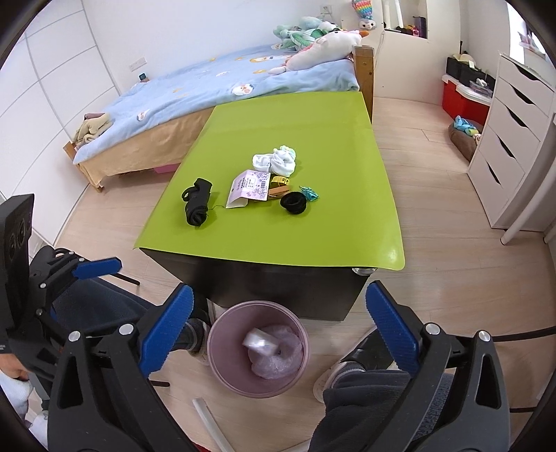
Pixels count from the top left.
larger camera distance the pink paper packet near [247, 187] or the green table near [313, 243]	the pink paper packet
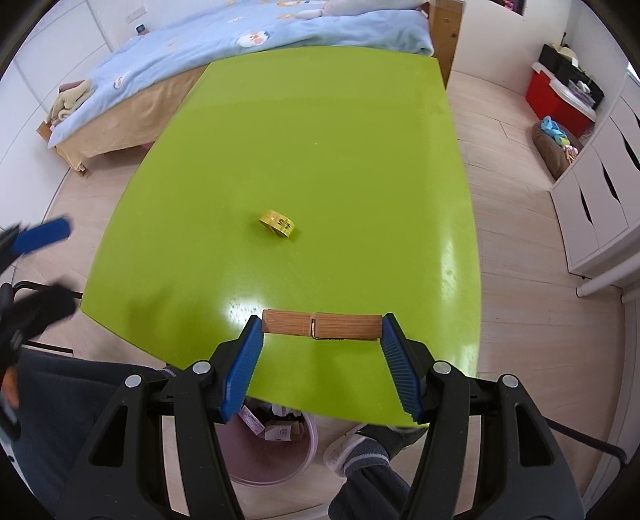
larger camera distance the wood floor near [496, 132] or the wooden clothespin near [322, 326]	the wood floor
